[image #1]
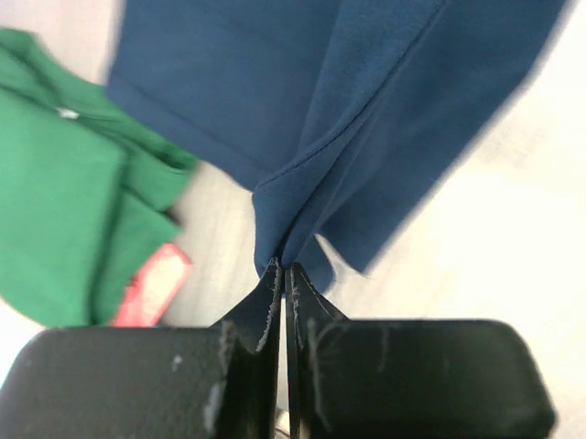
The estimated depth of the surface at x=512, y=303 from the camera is 22.9 centimeters.
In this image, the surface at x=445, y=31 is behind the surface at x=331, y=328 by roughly 15.2 centimeters.
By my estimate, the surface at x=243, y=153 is 27.3 centimeters from the camera.
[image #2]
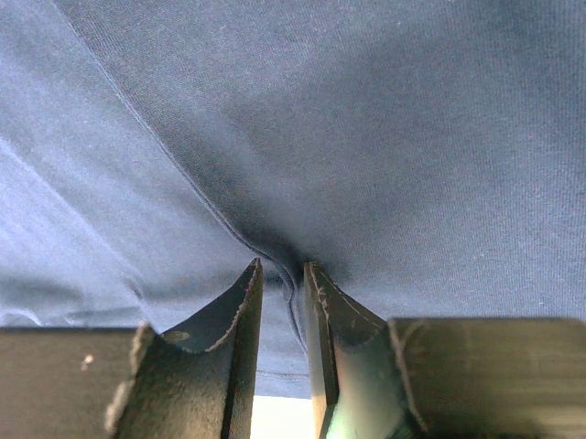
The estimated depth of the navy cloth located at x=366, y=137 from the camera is 10.7 centimeters.
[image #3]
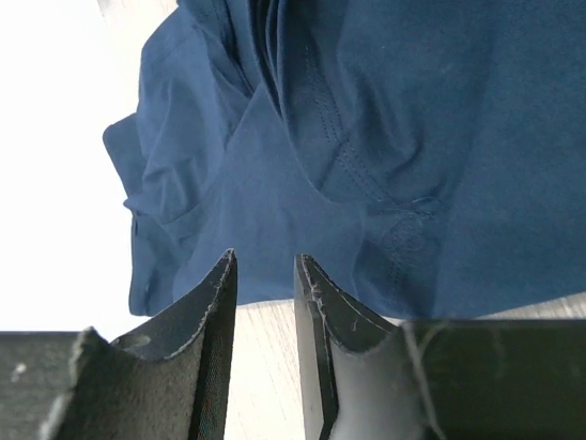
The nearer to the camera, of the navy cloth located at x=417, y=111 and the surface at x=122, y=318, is the navy cloth located at x=417, y=111.
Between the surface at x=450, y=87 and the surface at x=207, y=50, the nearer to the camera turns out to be the surface at x=450, y=87.
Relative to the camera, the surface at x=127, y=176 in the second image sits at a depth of 14.4 centimeters.
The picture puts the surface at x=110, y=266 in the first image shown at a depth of 31.7 centimeters.
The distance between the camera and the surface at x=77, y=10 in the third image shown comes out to 48.8 centimeters.
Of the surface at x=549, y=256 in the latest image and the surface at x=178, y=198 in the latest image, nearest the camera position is the surface at x=549, y=256 in the latest image.
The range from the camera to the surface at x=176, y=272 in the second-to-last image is 17.7 centimeters.
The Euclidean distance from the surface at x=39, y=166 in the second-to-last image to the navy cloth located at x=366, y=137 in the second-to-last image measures 13.9 centimeters.
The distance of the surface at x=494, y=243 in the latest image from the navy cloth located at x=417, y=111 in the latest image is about 5.8 centimeters.
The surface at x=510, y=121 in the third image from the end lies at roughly 19.5 centimeters from the camera.
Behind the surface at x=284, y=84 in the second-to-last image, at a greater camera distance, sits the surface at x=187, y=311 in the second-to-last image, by 9.2 centimeters.
